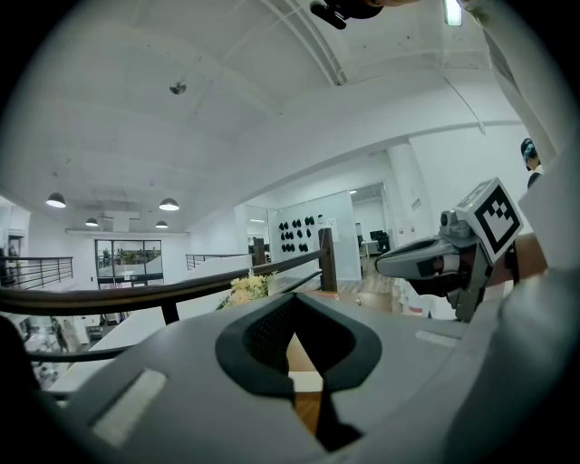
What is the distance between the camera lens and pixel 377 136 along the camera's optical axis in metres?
1.24

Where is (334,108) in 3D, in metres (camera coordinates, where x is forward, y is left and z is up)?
(1.542, -0.621, 1.749)

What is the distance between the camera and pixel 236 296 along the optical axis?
352 mm

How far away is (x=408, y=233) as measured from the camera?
1920 millimetres

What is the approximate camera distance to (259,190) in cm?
243.8

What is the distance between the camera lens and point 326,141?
163.0 centimetres

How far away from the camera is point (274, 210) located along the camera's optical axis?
181.27 inches

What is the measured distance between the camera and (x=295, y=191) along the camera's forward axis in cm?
422.3

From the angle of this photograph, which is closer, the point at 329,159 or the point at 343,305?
the point at 343,305

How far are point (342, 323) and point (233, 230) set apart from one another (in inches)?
146.08

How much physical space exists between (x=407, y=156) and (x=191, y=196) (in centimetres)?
582.2

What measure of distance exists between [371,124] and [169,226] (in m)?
6.70

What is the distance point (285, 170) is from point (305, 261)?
1.48 metres

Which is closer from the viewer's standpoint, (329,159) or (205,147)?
(329,159)

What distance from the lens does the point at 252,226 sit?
4146 millimetres

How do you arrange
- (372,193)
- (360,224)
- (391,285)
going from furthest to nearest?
(360,224)
(372,193)
(391,285)

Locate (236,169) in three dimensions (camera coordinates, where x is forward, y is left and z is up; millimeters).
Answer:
(2792, 1221, 1327)
